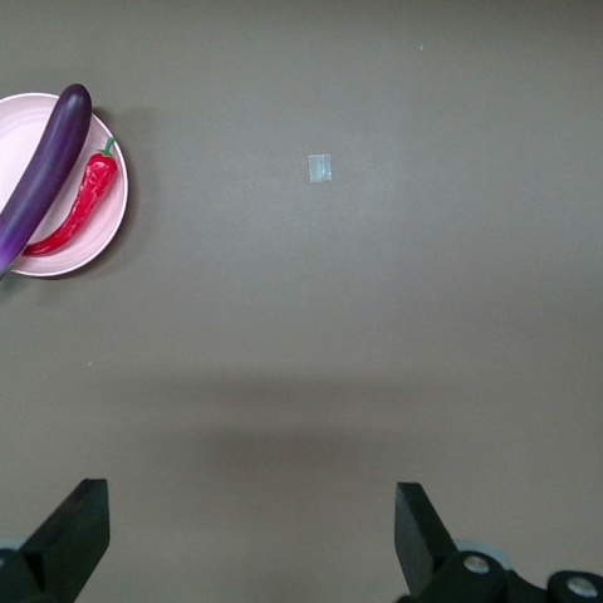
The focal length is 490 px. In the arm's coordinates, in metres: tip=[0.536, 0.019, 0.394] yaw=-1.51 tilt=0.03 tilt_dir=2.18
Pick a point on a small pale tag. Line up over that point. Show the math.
Small pale tag: pixel (319, 167)
Going straight down, the gripper lands at: (286, 324)
Error right in the image: about 0.041 m
Error up in the image: about 0.176 m
Image right, in the arm's axes = (cos(yaw), sin(yaw)) = (cos(-1.51), sin(-1.51)) = (0.061, -0.998)
Image up, in the arm's axes = (-sin(yaw), cos(yaw)) = (0.998, 0.061)
Move = error right * image right + error up * image up = 0.041 * (0.061, -0.998) + 0.176 * (0.998, 0.061) = (0.178, -0.030) m
Goal = tip + move = (0.536, 0.019) + (0.178, -0.030) = (0.714, -0.011) m
Length of the move = sqrt(0.178^2 + (-0.030)^2) = 0.181 m
Lined up already (within 0.02 m)? 0.181 >= 0.02, so no
